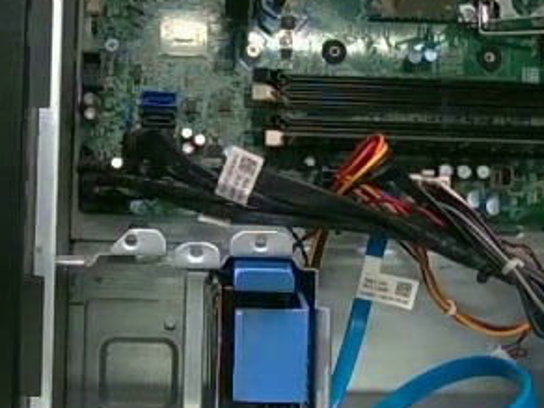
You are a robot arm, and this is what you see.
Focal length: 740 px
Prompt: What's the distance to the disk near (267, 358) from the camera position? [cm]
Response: approx. 21 cm

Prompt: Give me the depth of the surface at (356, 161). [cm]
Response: approx. 29 cm

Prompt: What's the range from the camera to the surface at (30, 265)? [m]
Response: approx. 0.19 m

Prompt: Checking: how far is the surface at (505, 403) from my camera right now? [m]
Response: approx. 0.38 m

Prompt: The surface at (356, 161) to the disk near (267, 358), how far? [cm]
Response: approx. 11 cm

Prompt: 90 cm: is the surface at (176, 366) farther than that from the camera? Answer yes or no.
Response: no

